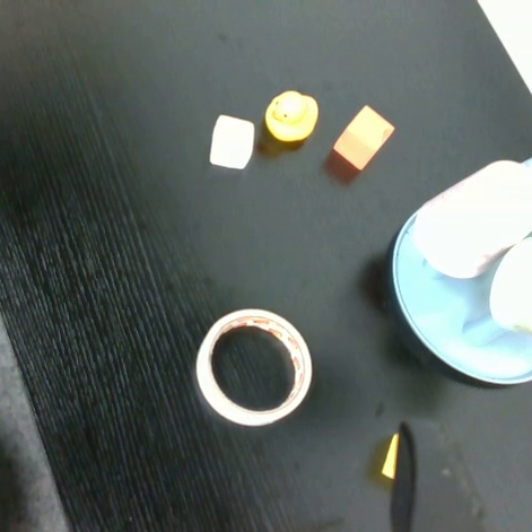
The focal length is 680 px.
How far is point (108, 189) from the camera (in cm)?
58.9
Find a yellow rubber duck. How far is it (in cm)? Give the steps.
Pixel: (290, 115)
Edge pixels: (268, 108), (315, 125)
Apparent span = √((315 − 268)² + (125 − 108)²) = 50 px
Real span ≈ 4.8 cm
Depth = focal length × real span ÷ apparent span = 680 × 4.8 ÷ 50 = 65.3 cm
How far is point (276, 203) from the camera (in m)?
0.631
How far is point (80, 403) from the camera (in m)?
0.516
